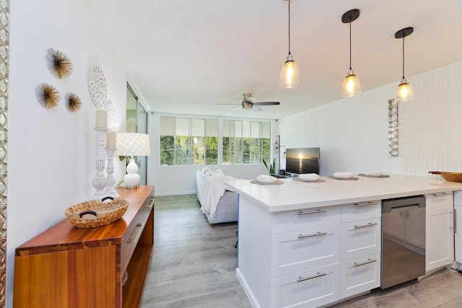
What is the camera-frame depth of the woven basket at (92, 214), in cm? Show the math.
Edge pixels: (66, 217), (128, 205)
True span across the view ≈ 34.2 cm
Span in the image = sqrt((128 - 66)^2 + (217 - 205)^2) = 63 px
Focal length ≈ 180 px
Depth = focal length * true span / span in the image = 180 * 34.2 / 63 = 97.7 cm
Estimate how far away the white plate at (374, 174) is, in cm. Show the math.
Edge pixels: (363, 173), (383, 174)
True span across the view ≈ 27.7 cm
Span in the image = sqrt((383 - 363)^2 + (174 - 173)^2) = 20 px
Depth = focal length * true span / span in the image = 180 * 27.7 / 20 = 249.3 cm
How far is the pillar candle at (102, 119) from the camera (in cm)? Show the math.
Edge pixels: (101, 110), (100, 128)
True span across the view ≈ 13.5 cm
Span in the image = sqrt((101 - 100)^2 + (128 - 110)^2) = 18 px
Depth = focal length * true span / span in the image = 180 * 13.5 / 18 = 135.0 cm
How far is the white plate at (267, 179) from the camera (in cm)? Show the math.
Edge pixels: (256, 178), (277, 180)
True span across the view ≈ 21.4 cm
Span in the image = sqrt((277 - 256)^2 + (180 - 178)^2) = 21 px
Depth = focal length * true span / span in the image = 180 * 21.4 / 21 = 183.4 cm
